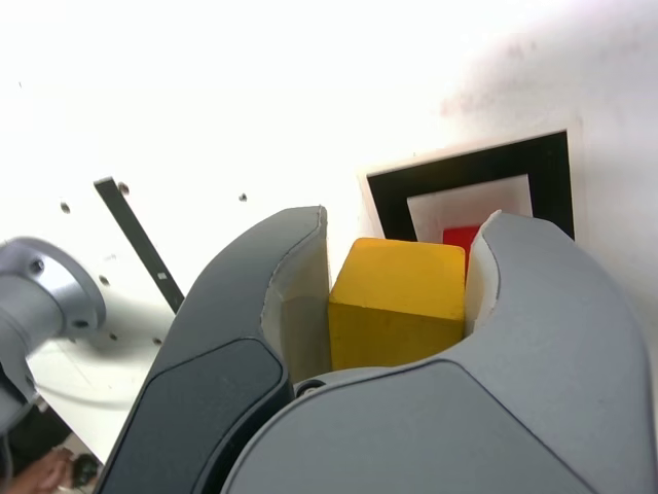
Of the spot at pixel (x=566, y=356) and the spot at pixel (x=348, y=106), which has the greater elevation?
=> The spot at pixel (x=566, y=356)
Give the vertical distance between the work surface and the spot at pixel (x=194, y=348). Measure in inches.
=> 6.4 inches
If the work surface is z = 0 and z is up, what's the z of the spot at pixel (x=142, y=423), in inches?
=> 7.0 inches
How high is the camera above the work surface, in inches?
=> 8.2 inches
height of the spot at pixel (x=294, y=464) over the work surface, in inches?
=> 7.1 inches
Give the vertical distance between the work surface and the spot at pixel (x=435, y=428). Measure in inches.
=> 6.8 inches
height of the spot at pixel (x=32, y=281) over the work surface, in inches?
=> 1.0 inches
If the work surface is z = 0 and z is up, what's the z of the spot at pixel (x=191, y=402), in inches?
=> 6.8 inches
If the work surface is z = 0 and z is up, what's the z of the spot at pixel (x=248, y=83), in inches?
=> 0.0 inches
